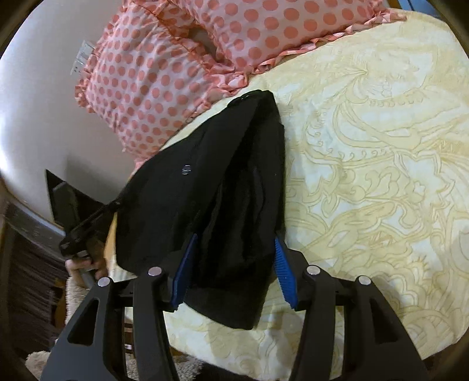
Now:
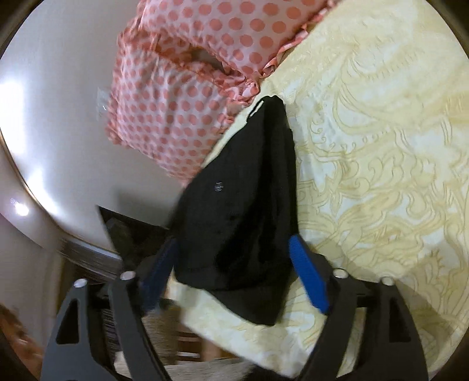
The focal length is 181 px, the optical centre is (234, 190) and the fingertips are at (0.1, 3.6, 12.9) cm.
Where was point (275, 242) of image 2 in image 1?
[260, 237]
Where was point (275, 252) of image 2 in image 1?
[253, 247]
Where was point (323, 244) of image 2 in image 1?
[314, 243]
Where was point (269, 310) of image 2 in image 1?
[243, 310]
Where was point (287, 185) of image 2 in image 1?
[279, 178]
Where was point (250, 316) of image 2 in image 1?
[218, 317]
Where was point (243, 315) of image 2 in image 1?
[208, 315]
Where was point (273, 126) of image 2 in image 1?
[264, 119]
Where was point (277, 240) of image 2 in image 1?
[261, 234]
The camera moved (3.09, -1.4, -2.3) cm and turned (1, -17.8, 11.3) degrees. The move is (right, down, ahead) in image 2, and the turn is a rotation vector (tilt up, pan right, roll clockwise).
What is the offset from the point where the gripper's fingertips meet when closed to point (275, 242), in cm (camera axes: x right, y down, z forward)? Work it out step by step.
In image 1: (260, 237)
Lens distortion: small
Corrected for the turn = (260, 237) rotated by (-1, 17.8, -11.3) degrees = (333, 233)
Parallax in x = 333 - 275 = 58 px
Pixels from centre = 333 - 234 = 99 px
Depth = (focal length · move right - pixels from centre · move ahead) / parallax = (181 · 3.09 - 99 · (-2.3)) / 58 = (559.29 - (-227.7)) / 58 = 786.99 / 58 = 13.6 cm
Right of the camera ≈ 3.3 cm
Down from the camera ≈ 4.1 cm
From the fingertips = (right, down, depth) - fingertips = (3.3, 4.1, 13.6) - (0.1, 3.6, 12.9) = (3.2, 0.5, 0.7) cm
Between the fingers? maybe
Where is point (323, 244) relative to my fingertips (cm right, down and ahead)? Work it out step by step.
In image 1: (314, 243)
Lens distortion: large, but it mostly cancels out here
Corrected for the turn = (314, 243) rotated by (-1, 17.8, -11.3) degrees = (408, 232)
Parallax in x = 408 - 323 = 85 px
Pixels from centre = 408 - 234 = 174 px
Depth = (focal length · move right - pixels from centre · move ahead) / parallax = (181 · 3.09 - 174 · (-2.3)) / 85 = (559.29 - (-400.2)) / 85 = 959.49 / 85 = 11.3 cm
Right of the camera ≈ 6.3 cm
Down from the camera ≈ 3.8 cm
From the fingertips = (right, down, depth) - fingertips = (6.3, 3.8, 11.3) - (0.1, 3.6, 12.9) = (6.2, 0.2, -1.6) cm
Between the fingers? no
